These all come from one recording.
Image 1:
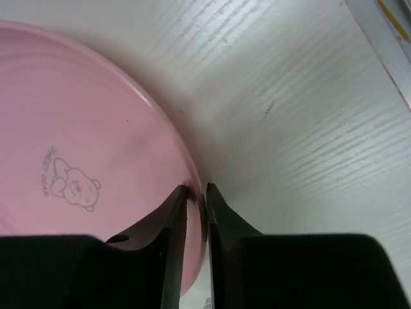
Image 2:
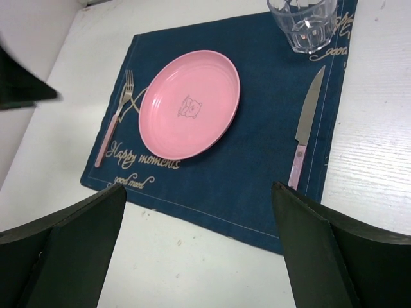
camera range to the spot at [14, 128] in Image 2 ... 71.9 cm
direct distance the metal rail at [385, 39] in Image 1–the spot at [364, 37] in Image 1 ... 0.8 cm
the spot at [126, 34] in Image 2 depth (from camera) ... 61.9 cm
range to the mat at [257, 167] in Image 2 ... 35.4 cm
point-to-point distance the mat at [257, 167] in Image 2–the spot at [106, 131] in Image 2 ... 35.2 cm
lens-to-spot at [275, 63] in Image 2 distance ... 38.8 cm
